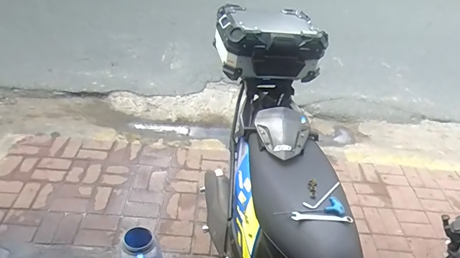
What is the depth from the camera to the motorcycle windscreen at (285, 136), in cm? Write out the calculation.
Edge pixels: (255, 128), (310, 128)
Physical size across the view: about 19.8 cm
Apparent size = 310 - 255 = 55 px
Focal length: about 340 px
Distance from the camera = focal length * physical size / apparent size = 340 * 19.8 / 55 = 122.4 cm
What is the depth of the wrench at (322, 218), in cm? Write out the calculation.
Edge pixels: (290, 216), (353, 218)
Physical size across the view: about 18.0 cm
Apparent size = sqrt((353 - 290)^2 + (218 - 216)^2) = 63 px
Distance from the camera = focal length * physical size / apparent size = 340 * 18.0 / 63 = 97.1 cm
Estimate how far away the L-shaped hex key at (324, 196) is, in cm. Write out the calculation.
Edge pixels: (302, 205), (340, 182)
Physical size across the view: about 13.6 cm
Apparent size = sqrt((340 - 302)^2 + (205 - 182)^2) = 44 px
Distance from the camera = focal length * physical size / apparent size = 340 * 13.6 / 44 = 105.1 cm
